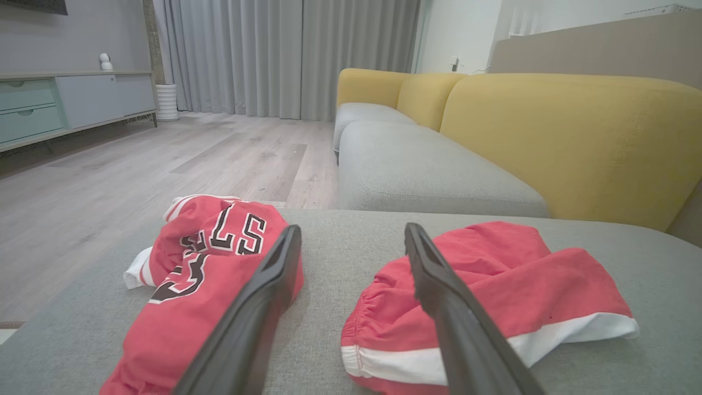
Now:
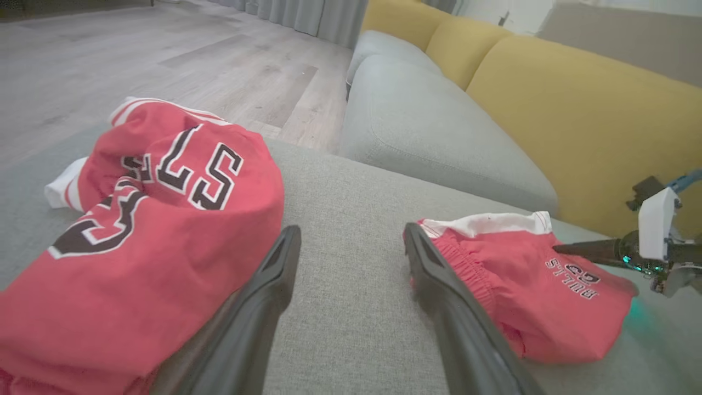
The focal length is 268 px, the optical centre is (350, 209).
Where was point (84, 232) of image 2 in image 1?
[170, 288]
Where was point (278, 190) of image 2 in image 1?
hidden
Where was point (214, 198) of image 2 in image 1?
[252, 249]
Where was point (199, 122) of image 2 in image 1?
[230, 203]
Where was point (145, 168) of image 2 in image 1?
[200, 240]
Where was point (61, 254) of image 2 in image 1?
[161, 301]
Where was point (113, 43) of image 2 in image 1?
[129, 164]
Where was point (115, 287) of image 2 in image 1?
[203, 310]
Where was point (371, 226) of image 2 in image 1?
[373, 254]
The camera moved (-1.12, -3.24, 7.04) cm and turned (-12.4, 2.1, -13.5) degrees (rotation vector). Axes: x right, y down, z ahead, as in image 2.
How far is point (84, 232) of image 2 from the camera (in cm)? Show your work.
Same point in image 1: (170, 288)
Lens distortion: too large to triangulate
Depth ~ 14.5 cm
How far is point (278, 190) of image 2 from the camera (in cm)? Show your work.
Same point in image 1: hidden, so can't triangulate
Depth ~ 21.5 cm
